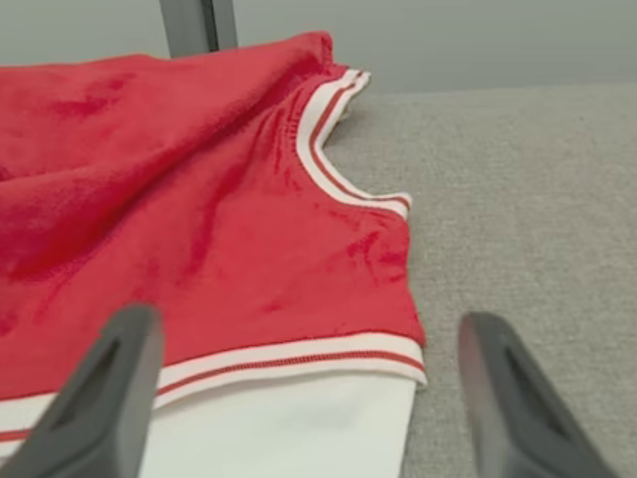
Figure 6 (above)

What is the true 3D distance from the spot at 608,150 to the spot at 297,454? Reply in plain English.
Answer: Measured in 3D, the distance from the spot at 608,150 to the spot at 297,454 is 225 millimetres.
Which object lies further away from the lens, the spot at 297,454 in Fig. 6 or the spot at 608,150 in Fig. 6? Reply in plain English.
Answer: Between the spot at 297,454 in Fig. 6 and the spot at 608,150 in Fig. 6, the more distant from the lens is the spot at 608,150 in Fig. 6.
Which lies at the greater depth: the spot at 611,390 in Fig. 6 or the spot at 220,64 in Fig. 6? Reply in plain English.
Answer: Of the pair the spot at 611,390 in Fig. 6 and the spot at 220,64 in Fig. 6, the one farther out is the spot at 220,64 in Fig. 6.
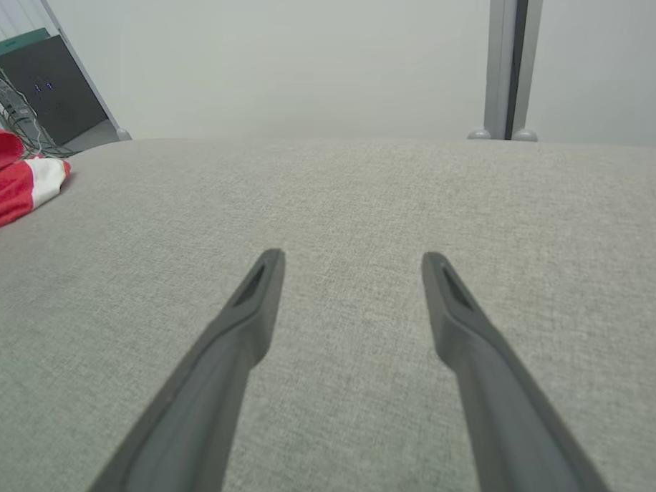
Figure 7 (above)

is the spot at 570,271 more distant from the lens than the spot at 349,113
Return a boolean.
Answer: False
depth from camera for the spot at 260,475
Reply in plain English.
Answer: The spot at 260,475 sits 134 millimetres from the camera.
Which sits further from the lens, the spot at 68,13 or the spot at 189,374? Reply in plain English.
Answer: Of the spot at 189,374 and the spot at 68,13, the more remote from the camera is the spot at 68,13.
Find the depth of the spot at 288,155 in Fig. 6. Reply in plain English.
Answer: Looking through the camera, the spot at 288,155 in Fig. 6 is about 343 millimetres away.
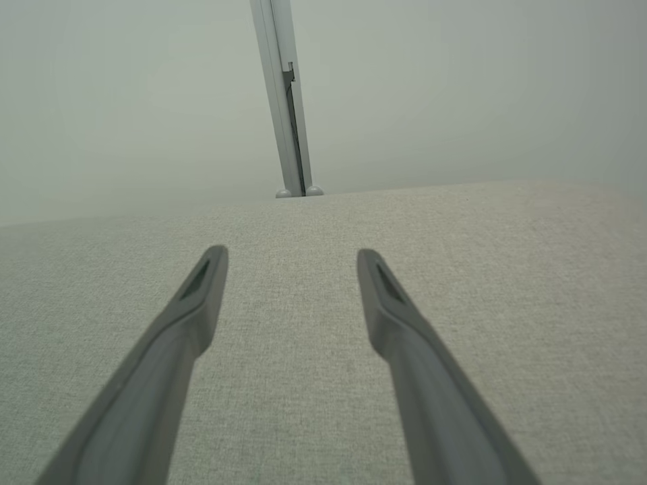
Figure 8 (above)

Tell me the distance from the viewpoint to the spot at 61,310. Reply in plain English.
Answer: The range from the camera to the spot at 61,310 is 288 millimetres.
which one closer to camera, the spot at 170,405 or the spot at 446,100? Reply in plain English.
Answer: Comparing how far the spot at 170,405 and the spot at 446,100 are from the camera, the nearer is the spot at 170,405.
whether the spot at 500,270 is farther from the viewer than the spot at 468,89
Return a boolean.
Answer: False
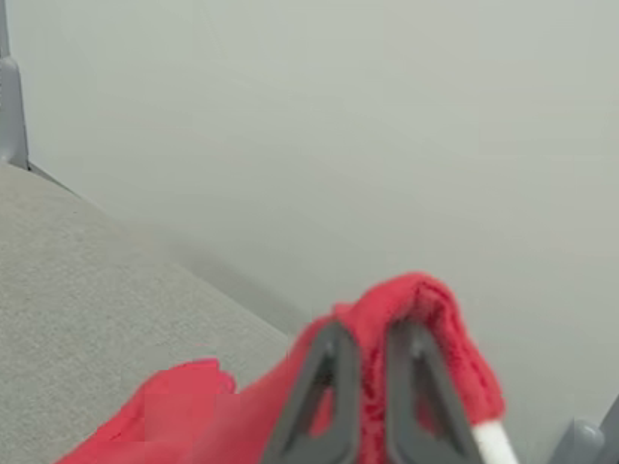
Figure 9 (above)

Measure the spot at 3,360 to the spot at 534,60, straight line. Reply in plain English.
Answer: The segment joining the spot at 3,360 and the spot at 534,60 has a length of 472 millimetres.
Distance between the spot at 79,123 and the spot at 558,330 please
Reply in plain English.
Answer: Going straight from the spot at 79,123 to the spot at 558,330 covers 750 millimetres.
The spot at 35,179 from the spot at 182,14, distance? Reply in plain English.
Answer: The direct distance between the spot at 35,179 and the spot at 182,14 works out to 287 millimetres.
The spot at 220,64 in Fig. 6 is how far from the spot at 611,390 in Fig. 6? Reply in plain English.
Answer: The distance of the spot at 611,390 in Fig. 6 from the spot at 220,64 in Fig. 6 is about 242 millimetres.
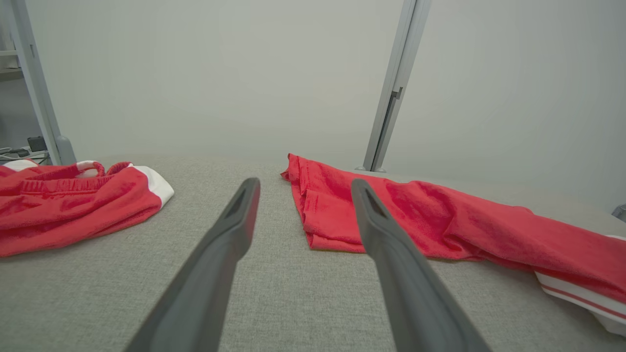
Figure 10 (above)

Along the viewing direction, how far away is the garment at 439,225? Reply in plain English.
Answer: The image puts the garment at 439,225 at a depth of 287 millimetres.
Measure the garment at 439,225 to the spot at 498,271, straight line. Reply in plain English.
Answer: The straight-line distance between the garment at 439,225 and the spot at 498,271 is 78 millimetres.
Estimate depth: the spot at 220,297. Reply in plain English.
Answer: The spot at 220,297 sits 64 millimetres from the camera.
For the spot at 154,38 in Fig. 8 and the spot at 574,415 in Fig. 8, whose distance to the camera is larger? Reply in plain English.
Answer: Of the pair the spot at 154,38 in Fig. 8 and the spot at 574,415 in Fig. 8, the one farther out is the spot at 154,38 in Fig. 8.
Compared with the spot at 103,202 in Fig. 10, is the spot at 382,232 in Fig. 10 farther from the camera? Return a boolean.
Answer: False
